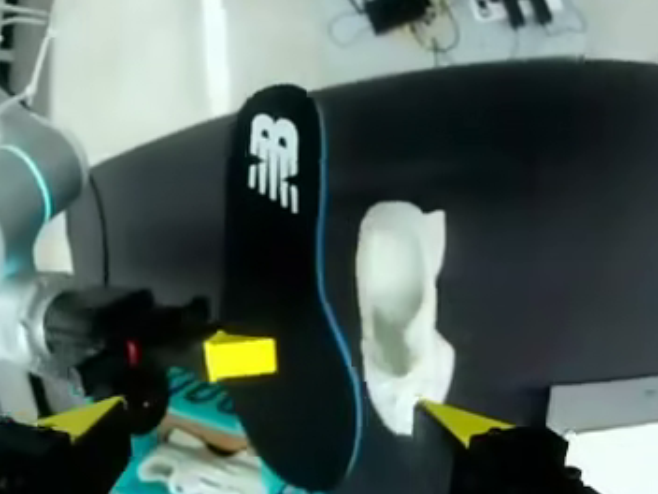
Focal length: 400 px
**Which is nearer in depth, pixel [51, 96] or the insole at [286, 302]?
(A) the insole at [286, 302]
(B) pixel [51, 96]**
A

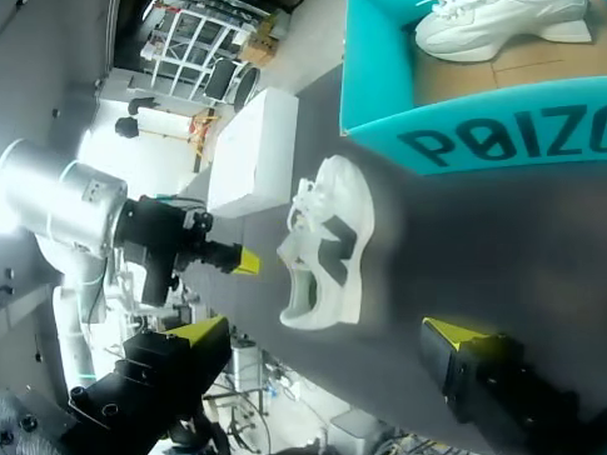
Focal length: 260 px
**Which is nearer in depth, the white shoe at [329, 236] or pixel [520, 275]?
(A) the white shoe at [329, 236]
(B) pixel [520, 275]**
B

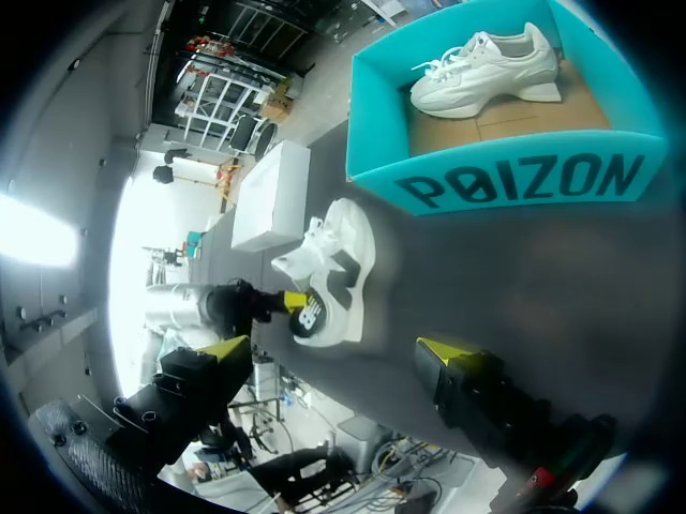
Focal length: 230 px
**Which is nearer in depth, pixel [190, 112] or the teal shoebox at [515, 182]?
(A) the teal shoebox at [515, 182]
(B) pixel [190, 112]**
A

